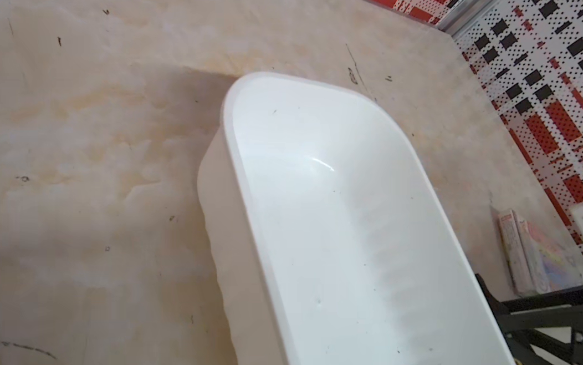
How far back is point (568, 206) relative to point (197, 77), as seen by the camera in millimetres? Answer in JSON.
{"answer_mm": 387}
Could you estimate how far point (138, 254) is from the camera in millimetres? Answer in JSON.
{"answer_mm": 193}
Which one is more distant from the lens: point (372, 118) or point (145, 277)? Answer in JSON.
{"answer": "point (372, 118)"}
How far is point (5, 262) from where the picture was taken in millimetres? Answer in JSON.
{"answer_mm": 155}
